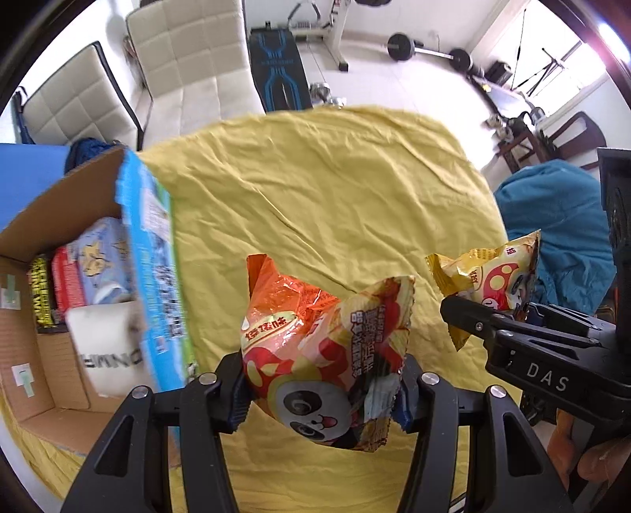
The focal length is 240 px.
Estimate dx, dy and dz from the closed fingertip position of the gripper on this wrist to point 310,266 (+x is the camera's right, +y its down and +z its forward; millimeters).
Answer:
(-6, -36, 123)

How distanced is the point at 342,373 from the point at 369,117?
347 millimetres

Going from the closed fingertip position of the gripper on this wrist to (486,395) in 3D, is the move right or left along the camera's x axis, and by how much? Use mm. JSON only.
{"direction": "right", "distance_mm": 60}

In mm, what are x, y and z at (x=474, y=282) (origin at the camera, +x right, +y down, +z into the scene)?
(120, 11, 157)

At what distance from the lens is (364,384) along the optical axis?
2.69 inches

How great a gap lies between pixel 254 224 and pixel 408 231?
0.175 meters

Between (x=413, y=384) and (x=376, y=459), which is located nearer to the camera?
(x=413, y=384)

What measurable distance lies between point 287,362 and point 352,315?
0.027m

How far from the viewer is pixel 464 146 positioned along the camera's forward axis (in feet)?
4.254

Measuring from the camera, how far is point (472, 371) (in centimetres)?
25.1

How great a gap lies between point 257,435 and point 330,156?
1.089 feet

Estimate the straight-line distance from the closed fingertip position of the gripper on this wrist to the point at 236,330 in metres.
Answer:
0.134

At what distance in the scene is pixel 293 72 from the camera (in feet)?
3.266

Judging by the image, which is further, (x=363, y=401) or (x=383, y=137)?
(x=383, y=137)

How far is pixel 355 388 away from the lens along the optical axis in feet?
0.226

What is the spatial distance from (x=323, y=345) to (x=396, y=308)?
0.024m

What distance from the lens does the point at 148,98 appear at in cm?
58.7

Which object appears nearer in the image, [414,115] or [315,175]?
[315,175]

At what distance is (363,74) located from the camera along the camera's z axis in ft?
4.185

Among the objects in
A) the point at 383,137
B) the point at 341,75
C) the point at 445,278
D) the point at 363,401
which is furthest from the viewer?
the point at 341,75

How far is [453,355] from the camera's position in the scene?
9.88 inches

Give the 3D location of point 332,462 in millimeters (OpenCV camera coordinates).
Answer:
(18, 229, 218)

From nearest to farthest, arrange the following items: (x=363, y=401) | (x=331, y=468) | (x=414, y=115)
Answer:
(x=363, y=401) < (x=331, y=468) < (x=414, y=115)

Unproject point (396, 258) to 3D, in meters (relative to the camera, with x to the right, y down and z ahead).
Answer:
(0.090, -0.011, 0.265)

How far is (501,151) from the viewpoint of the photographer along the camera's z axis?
1.346 m

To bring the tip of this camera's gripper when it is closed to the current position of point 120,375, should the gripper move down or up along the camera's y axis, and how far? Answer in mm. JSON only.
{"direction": "down", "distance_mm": 56}

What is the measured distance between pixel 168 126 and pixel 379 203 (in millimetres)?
736
